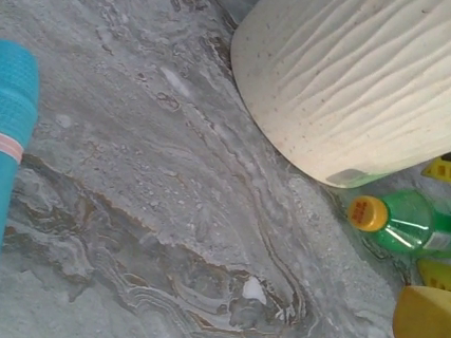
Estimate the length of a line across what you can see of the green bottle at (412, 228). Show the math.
Actual span ≈ 5.6 cm
Endpoints: (409, 252), (418, 191)
Apparent span = sqrt((418 - 409)^2 + (252 - 191)^2) = 62 px
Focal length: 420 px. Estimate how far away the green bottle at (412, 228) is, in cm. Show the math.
Distance from the camera = focal length * actual span / apparent span = 420 * 5.6 / 62 = 37.9 cm
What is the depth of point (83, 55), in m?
0.313
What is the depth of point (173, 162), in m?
0.312
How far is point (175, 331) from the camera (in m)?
0.252
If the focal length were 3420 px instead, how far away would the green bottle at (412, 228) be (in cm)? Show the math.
Distance from the camera = focal length * actual span / apparent span = 3420 * 5.6 / 62 = 308.9 cm
